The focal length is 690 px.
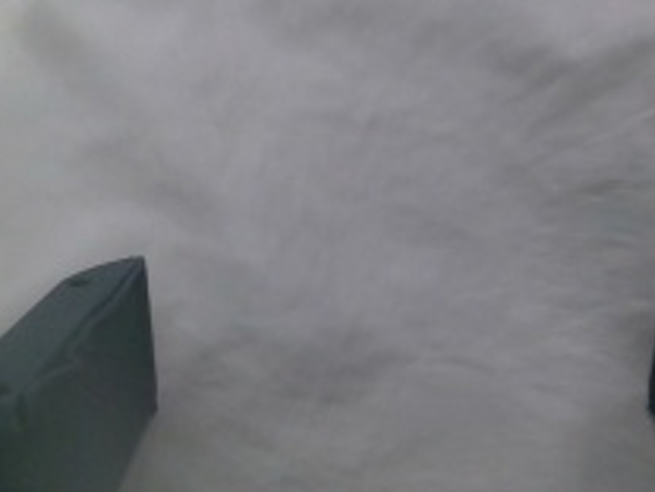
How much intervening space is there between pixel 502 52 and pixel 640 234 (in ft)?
0.163

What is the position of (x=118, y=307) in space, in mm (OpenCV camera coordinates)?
(-27, 8, 89)

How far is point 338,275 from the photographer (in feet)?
0.393

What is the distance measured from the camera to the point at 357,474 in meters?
0.097

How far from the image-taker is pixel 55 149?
5.83 inches

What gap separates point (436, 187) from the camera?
13.1 centimetres

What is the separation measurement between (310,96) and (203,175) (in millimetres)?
30

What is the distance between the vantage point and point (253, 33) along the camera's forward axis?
0.160 metres

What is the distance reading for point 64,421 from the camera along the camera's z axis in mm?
74

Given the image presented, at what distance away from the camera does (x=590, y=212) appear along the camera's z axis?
122mm

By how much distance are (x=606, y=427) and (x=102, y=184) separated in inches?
4.10

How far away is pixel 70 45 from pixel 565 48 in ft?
0.366

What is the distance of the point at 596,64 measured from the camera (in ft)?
0.449

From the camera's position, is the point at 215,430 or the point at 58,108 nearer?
the point at 215,430

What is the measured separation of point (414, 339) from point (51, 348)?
57 mm

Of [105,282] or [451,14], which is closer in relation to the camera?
[105,282]

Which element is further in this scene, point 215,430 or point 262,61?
point 262,61

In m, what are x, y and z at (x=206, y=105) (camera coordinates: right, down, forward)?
(-0.026, -0.030, 0.148)

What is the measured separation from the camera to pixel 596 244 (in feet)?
0.389

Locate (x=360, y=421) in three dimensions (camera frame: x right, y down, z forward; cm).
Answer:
(0.5, 2.6, 10.2)

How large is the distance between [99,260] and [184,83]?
4.6cm
